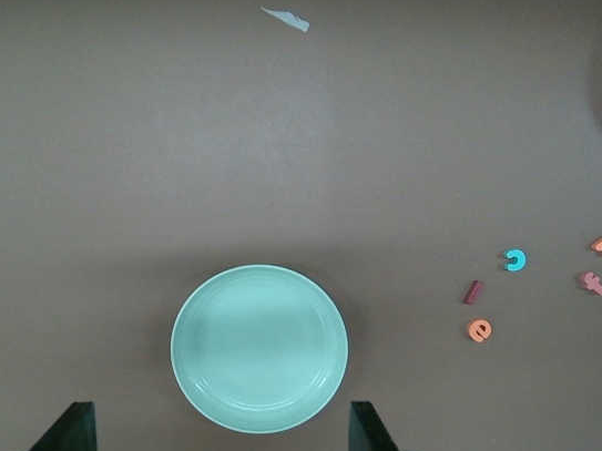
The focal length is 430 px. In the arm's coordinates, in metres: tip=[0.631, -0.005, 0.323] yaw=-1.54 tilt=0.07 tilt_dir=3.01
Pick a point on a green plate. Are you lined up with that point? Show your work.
Green plate: at (261, 342)
Going straight down, the gripper lands at: (245, 257)
Gap right in the image ≈ 0.017 m
Gap up in the image ≈ -0.099 m
Image right, in the arm's axes = (cos(yaw), sin(yaw)) = (cos(-1.54), sin(-1.54)) = (0.031, -1.000)
Image up, in the arm's axes = (-sin(yaw), cos(yaw)) = (1.000, 0.031)
Move = gap right × image right + gap up × image up = 0.017 × (0.031, -1.000) + (-0.099) × (1.000, 0.031) = (-0.098, -0.020) m
Target = tip + move = (0.631, -0.005) + (-0.098, -0.020) = (0.533, -0.025) m
Length of the move = √((-0.098)² + (-0.020)²) = 0.100 m
Lined up (within 0.02 m)? 0.100 ≥ 0.02, so no
